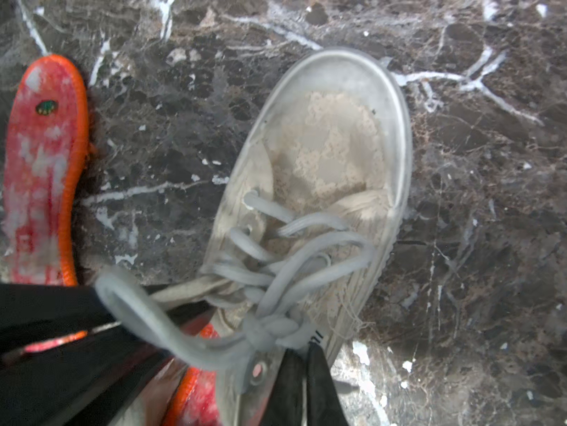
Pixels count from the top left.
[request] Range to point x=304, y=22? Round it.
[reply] 0.18 m.
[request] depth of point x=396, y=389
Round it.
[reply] 0.14 m.
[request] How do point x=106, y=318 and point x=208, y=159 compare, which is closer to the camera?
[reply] Point x=106, y=318.
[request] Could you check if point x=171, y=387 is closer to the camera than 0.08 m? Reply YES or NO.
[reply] NO.
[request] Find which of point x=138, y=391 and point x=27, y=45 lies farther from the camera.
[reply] Point x=27, y=45.
